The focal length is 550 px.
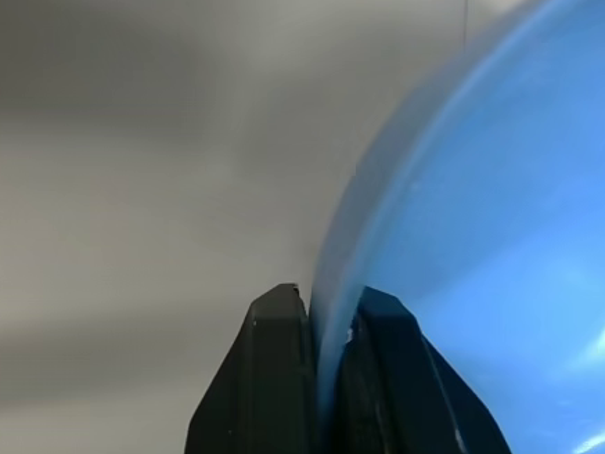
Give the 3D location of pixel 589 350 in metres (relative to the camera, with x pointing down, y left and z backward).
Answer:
(0.031, -0.071, -0.140)

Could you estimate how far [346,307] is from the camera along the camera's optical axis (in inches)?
2.71

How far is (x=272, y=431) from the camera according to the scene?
61mm

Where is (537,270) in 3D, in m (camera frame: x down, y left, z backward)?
(0.010, -0.053, -0.128)

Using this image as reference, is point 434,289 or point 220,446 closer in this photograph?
point 220,446

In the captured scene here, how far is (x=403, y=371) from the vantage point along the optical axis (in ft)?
0.22

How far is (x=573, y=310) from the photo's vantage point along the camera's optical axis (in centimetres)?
13.6

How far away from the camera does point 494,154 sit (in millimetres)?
109

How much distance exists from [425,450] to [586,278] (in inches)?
3.64

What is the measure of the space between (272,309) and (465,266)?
0.06 m

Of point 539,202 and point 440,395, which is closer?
point 440,395

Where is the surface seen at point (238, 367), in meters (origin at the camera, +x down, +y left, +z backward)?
(0.018, 0.008, -0.068)

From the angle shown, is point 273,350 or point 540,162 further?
point 540,162

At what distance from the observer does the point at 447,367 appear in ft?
0.23

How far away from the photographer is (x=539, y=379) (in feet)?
0.46

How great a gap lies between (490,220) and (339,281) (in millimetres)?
59

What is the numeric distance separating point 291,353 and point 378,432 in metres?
0.01

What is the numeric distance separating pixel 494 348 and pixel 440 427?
0.251 ft

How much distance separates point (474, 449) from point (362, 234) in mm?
27

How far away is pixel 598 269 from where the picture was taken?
13.4 cm

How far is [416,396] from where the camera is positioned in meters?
0.07
